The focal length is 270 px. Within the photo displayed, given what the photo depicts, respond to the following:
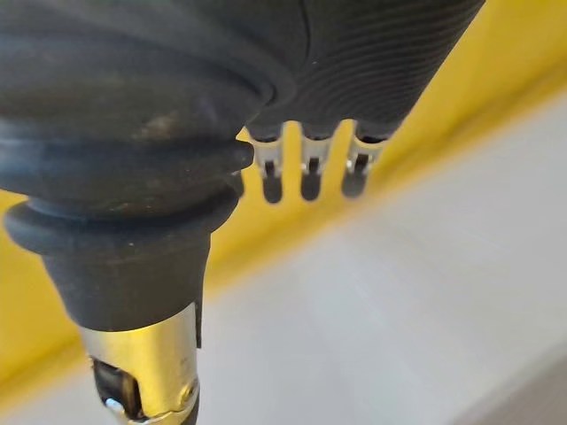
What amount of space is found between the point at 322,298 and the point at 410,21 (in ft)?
2.440

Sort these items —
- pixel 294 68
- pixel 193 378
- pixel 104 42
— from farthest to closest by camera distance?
1. pixel 193 378
2. pixel 294 68
3. pixel 104 42

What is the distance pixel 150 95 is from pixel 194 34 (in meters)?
0.013

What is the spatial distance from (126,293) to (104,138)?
0.036 metres

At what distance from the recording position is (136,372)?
0.075m

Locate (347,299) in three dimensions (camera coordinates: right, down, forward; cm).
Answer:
(19.3, 20.9, 73.8)

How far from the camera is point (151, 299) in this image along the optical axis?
68 mm

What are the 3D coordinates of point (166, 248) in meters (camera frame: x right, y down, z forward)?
(-0.025, 0.006, 0.062)

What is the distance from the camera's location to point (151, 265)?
0.208 ft

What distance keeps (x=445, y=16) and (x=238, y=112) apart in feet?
0.182

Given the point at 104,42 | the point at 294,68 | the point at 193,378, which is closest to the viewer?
the point at 104,42

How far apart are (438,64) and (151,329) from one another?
101mm

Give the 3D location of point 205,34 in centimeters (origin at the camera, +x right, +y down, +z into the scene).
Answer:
(-1.3, -3.3, 4.7)

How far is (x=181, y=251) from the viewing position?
0.064 m

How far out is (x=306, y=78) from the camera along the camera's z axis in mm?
66

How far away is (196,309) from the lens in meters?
0.080

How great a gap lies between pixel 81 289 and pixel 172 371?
3.7 cm

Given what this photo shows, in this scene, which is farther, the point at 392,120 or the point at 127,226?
the point at 392,120

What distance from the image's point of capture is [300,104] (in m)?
0.079

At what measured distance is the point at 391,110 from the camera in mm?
76

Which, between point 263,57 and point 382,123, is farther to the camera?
point 382,123

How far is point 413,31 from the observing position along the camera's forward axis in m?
0.051
